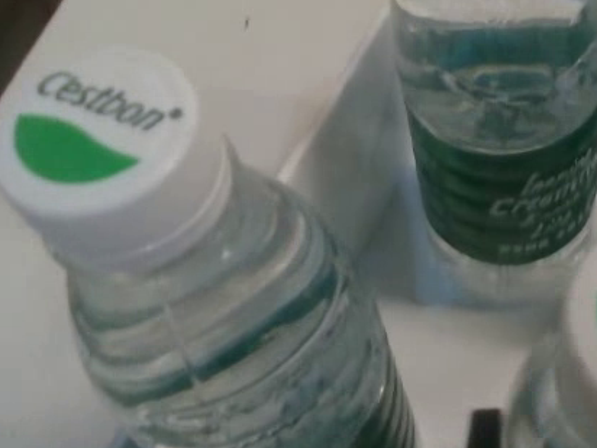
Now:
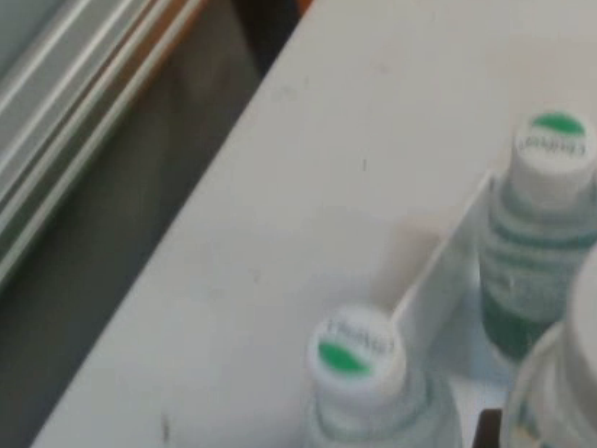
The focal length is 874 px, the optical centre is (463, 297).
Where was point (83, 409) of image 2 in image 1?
out of view
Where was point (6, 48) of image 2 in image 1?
out of view
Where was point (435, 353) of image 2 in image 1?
[362, 271]
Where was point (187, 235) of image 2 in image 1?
out of view
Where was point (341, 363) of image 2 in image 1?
[54, 159]
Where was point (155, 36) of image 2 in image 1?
out of view
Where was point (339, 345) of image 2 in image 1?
[53, 125]
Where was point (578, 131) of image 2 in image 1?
out of view
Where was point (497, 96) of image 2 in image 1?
out of view
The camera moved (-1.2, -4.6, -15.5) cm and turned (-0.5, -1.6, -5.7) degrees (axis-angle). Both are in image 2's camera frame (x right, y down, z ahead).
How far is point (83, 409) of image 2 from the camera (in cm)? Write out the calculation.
Same point in image 1: out of view, so can't triangulate
Depth by eye ≈ 47.3 cm
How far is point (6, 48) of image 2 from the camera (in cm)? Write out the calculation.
Same point in image 1: out of view, so can't triangulate
Depth by eye ≈ 57.7 cm
